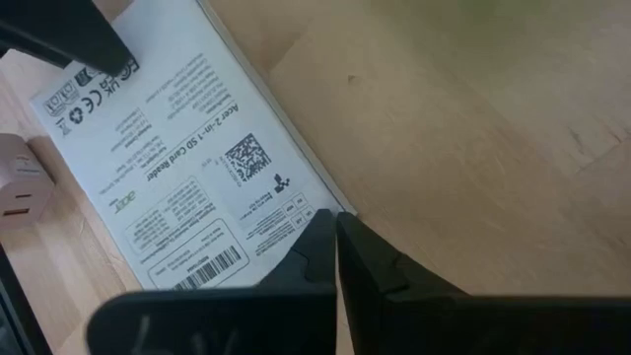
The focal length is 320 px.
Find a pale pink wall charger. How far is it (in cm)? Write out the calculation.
Pixel: (27, 185)
Edges: (27, 146), (27, 224)
Span in the image = 224 - 146 = 78 px
Physical span: about 4.5 cm
Distance = focal length * physical span / span in the image = 320 * 4.5 / 78 = 18.5 cm
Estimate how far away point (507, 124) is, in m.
0.09
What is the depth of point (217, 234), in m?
0.11
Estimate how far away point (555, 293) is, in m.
0.09
